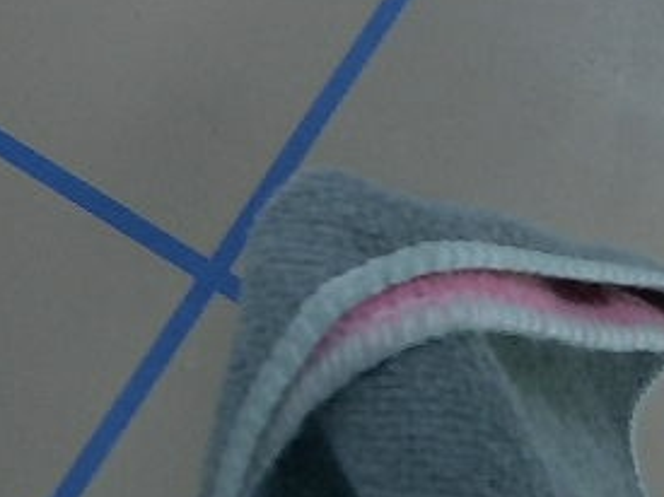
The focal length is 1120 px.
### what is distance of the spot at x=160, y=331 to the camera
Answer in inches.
19.1 in from the camera.

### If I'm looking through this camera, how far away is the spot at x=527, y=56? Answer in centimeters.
I'd say 48.4 cm.

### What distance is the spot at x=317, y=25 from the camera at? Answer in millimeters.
About 491 mm.

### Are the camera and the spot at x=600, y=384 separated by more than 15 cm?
yes

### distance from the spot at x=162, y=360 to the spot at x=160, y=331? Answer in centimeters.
I'd say 1.2 cm.

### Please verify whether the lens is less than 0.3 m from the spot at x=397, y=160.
no

